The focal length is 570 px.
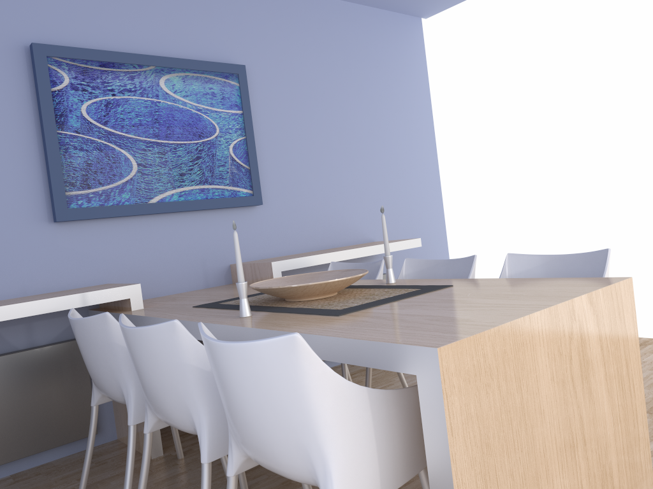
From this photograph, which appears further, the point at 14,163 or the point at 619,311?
the point at 14,163

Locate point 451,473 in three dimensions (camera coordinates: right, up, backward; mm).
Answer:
(267, -490, -1209)

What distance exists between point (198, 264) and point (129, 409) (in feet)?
4.65

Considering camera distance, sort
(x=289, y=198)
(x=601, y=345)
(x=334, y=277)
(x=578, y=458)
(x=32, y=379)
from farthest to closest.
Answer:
(x=289, y=198), (x=32, y=379), (x=334, y=277), (x=601, y=345), (x=578, y=458)

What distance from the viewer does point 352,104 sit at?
14.2 feet

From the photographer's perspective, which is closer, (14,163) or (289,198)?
(14,163)

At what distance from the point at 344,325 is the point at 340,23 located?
3.28m

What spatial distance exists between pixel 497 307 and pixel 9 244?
7.74ft

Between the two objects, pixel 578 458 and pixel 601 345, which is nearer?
pixel 578 458

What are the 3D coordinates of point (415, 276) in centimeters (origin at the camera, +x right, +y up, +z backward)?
(45, -16, -287)

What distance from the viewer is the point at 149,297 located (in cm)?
321

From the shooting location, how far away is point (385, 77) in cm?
456

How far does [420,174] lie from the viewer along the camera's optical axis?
15.7ft

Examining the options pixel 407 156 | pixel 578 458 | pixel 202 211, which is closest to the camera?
pixel 578 458

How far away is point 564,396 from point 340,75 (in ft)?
10.6

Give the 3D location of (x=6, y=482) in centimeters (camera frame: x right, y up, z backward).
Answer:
(-149, -111, -263)

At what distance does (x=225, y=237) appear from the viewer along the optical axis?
354 centimetres

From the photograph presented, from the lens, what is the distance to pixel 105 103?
3.04m

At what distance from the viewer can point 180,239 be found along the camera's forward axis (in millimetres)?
3349

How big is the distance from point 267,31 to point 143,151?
1.31 metres

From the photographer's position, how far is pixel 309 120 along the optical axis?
403 cm

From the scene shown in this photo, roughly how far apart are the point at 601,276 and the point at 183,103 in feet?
7.96

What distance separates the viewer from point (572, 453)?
154 cm
